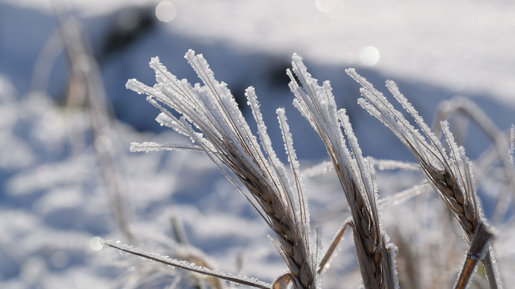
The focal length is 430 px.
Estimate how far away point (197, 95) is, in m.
0.150
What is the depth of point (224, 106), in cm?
14.9
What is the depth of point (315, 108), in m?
0.148
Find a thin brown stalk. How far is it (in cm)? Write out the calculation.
Position in the image: (334, 244)
Opposite edges: (318, 273), (349, 219)
Apparent size = sqrt((349 - 318)^2 + (273 - 219)^2) = 62 px
Physical size ≈ 2.7 cm
Distance from the camera = focal length * physical size / apparent size = 430 * 2.7 / 62 = 18.7 cm
